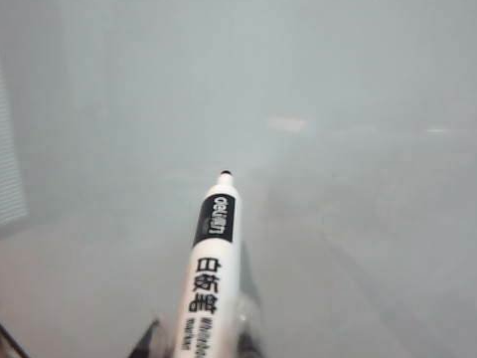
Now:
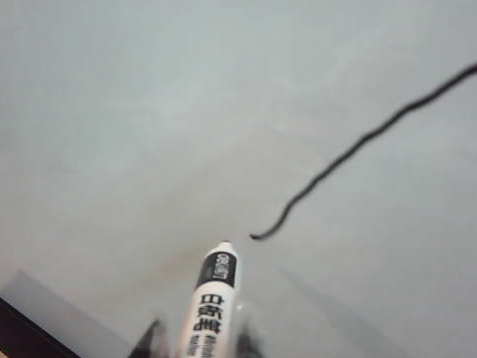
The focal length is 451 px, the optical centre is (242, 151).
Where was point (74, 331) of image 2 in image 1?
out of view
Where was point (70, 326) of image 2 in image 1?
out of view
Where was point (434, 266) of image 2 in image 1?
out of view
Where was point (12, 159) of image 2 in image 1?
[94, 287]
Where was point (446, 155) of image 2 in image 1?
out of view
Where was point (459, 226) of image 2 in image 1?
out of view
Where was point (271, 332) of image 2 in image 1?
out of view
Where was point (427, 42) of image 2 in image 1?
[417, 316]
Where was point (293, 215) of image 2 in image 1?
out of view
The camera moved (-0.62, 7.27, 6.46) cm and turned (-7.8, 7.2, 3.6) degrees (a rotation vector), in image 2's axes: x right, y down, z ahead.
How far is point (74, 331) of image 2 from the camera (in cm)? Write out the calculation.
In image 1: out of view, so can't triangulate
Depth by eye ≈ 40.8 cm
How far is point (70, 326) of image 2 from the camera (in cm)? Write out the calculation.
In image 1: out of view, so can't triangulate
Depth by eye ≈ 40.9 cm
